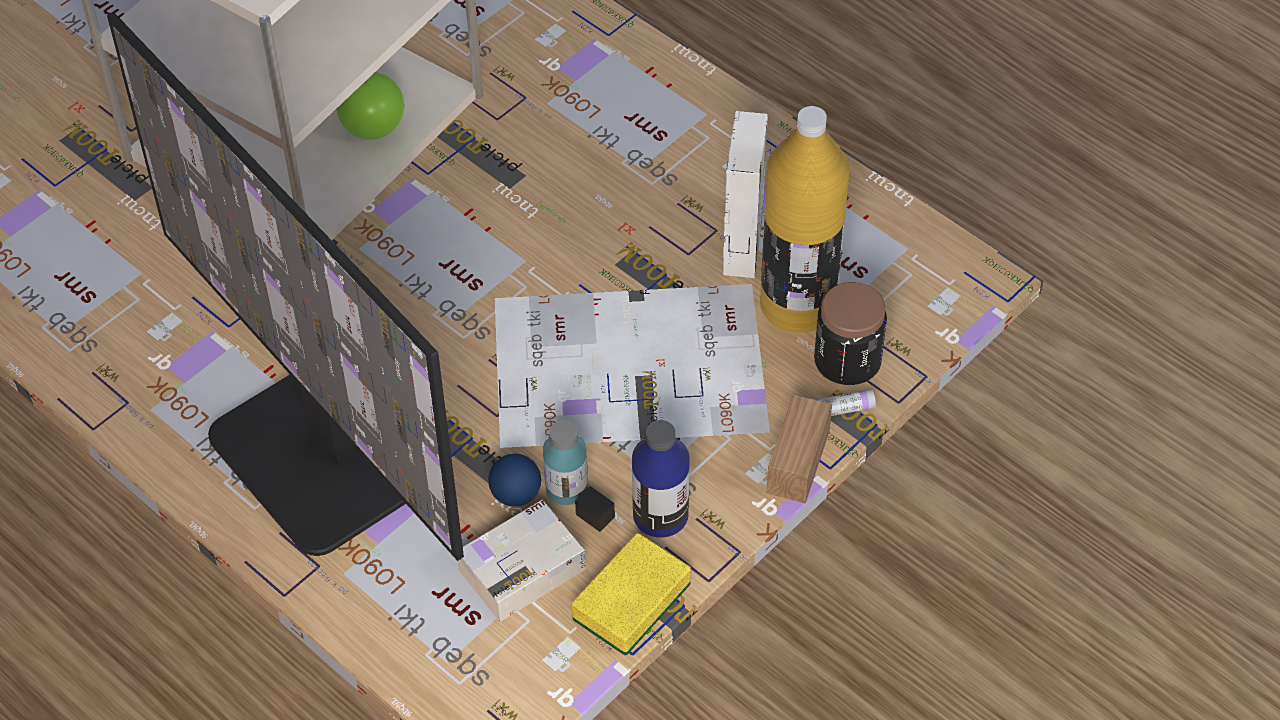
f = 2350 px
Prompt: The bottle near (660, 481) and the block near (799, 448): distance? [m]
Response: 0.18 metres

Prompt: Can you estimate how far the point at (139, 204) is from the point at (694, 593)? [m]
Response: 0.85 metres

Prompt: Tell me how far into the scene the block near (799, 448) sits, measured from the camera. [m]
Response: 2.51 metres

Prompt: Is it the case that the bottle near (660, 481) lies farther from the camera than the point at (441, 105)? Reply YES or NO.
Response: NO

